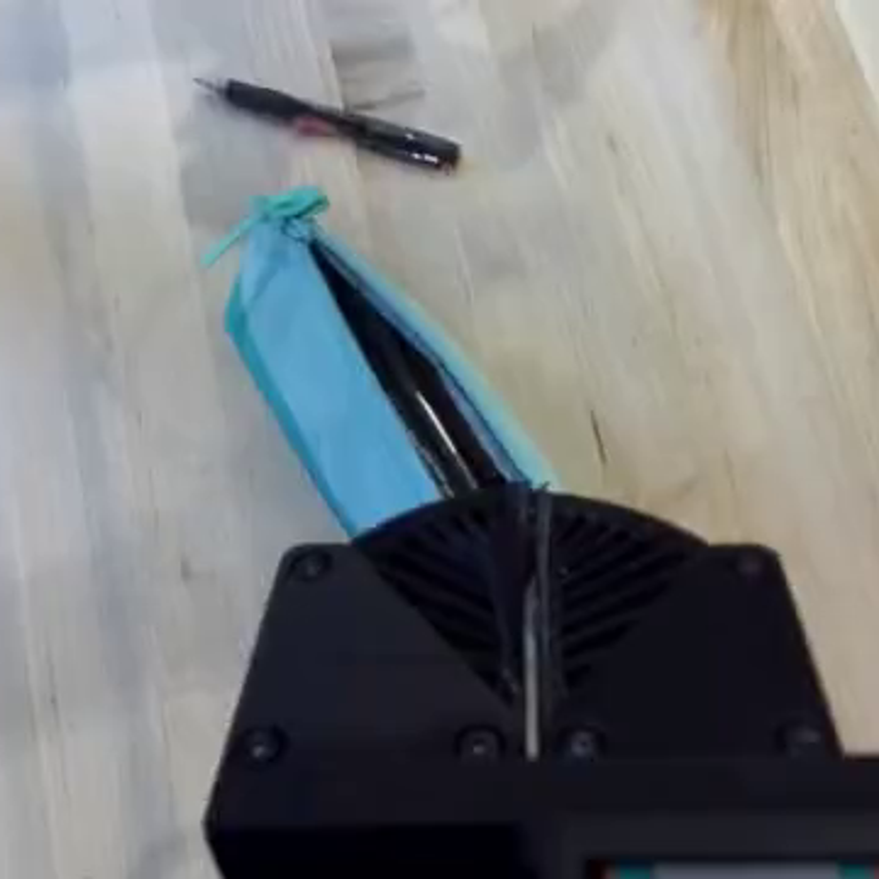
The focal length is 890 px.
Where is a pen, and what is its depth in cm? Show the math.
Position in the image: (333, 123)
Edges: (200, 84), (459, 161)
Span in pixels = sqrt((459 - 200)^2 + (161 - 84)^2) = 270 px
Physical span: about 14.6 cm
Distance = focal length * physical span / span in pixels = 890 * 14.6 / 270 = 48.1 cm
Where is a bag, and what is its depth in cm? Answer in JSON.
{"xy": [355, 367], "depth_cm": 36.9}
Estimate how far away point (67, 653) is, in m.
0.400
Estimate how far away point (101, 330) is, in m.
0.440
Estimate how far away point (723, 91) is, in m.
0.540
